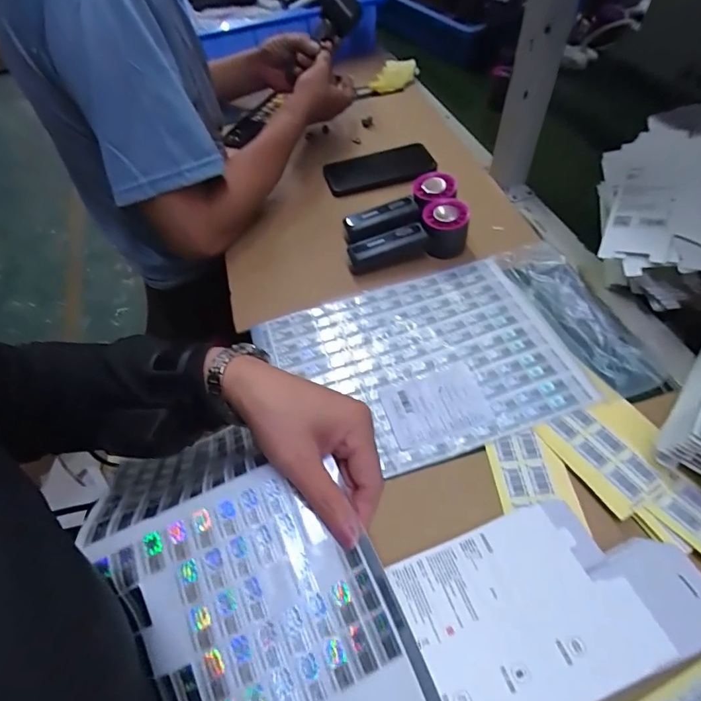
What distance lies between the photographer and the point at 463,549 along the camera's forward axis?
0.34 m

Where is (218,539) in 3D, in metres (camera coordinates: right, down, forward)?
(-0.085, 0.122, 0.282)

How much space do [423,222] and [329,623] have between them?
17.32 inches

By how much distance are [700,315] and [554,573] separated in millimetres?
345

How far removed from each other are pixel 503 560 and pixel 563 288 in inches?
12.38

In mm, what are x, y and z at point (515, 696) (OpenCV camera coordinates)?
(106, 222, 280)

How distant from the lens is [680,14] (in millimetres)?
787

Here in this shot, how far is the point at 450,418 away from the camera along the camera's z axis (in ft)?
1.44

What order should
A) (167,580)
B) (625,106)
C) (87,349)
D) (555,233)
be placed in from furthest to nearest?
(625,106), (555,233), (87,349), (167,580)

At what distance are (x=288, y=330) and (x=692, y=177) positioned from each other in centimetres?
48.0

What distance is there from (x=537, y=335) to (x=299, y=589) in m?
0.36

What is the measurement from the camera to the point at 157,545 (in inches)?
10.99

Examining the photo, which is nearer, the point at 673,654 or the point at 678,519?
the point at 673,654

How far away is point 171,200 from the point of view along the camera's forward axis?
1.703 feet

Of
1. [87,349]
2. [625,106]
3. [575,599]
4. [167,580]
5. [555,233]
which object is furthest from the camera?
[625,106]

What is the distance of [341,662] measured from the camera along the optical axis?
254 mm

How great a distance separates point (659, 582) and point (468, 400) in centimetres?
20.3

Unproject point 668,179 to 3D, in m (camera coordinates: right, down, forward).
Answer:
(0.357, -0.192, 0.489)

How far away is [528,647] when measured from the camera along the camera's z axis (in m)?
0.29

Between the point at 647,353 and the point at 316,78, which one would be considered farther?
the point at 316,78

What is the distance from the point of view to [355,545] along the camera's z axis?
28.0cm

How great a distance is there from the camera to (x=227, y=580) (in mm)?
271

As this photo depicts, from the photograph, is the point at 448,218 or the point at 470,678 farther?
the point at 448,218
